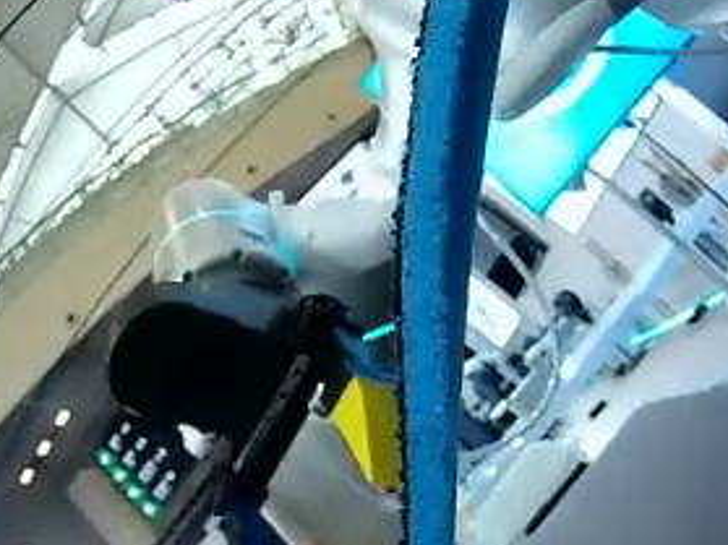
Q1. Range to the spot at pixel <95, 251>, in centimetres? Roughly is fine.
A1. The camera is 631 centimetres from the spot at pixel <95, 251>.

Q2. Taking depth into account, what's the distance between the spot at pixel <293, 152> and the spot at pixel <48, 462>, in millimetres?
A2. Looks like 5139 millimetres.

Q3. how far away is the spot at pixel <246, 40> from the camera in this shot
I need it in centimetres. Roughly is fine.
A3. The depth is 611 centimetres.

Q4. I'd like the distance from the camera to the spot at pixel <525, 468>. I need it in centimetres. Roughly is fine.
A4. About 158 centimetres.

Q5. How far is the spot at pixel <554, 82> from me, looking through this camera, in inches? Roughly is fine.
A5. It's 16 inches away.

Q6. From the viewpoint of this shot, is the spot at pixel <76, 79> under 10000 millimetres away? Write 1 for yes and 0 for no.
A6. 1

